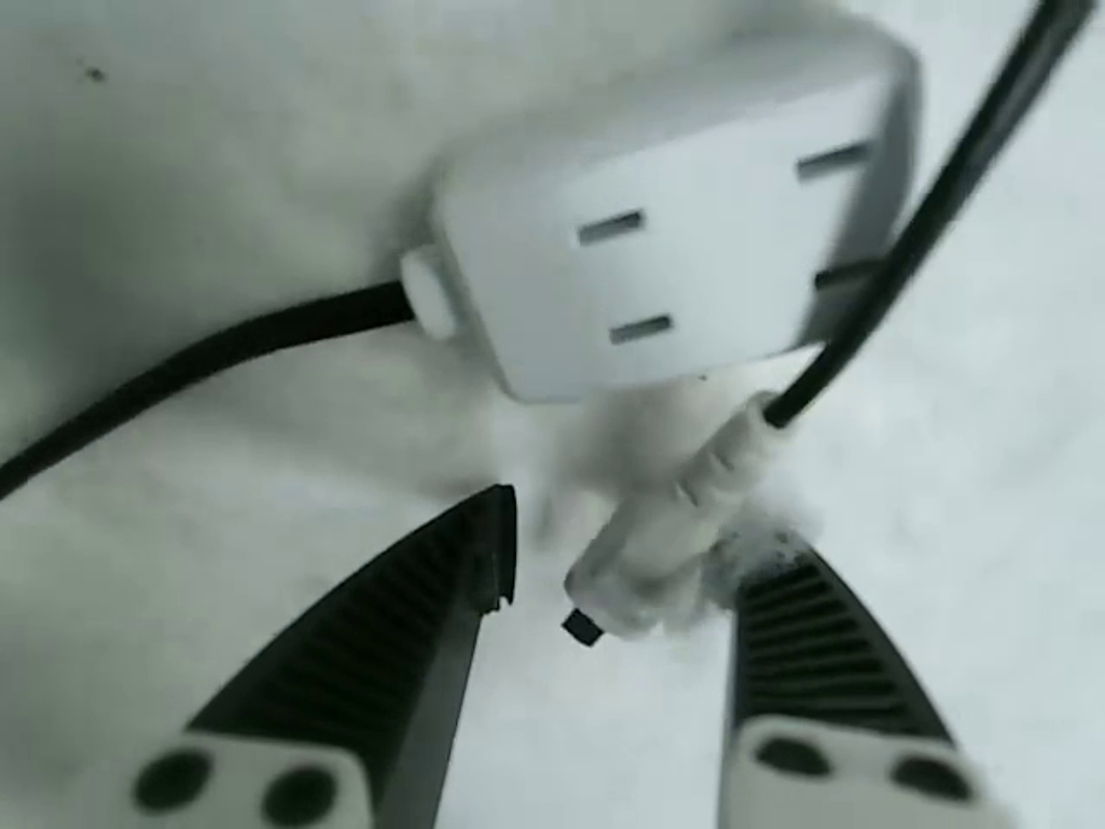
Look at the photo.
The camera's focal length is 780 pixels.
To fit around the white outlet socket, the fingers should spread 3.2 centimeters.
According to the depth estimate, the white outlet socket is 7.8 centimeters from the camera.
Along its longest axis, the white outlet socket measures 5.6 centimeters.
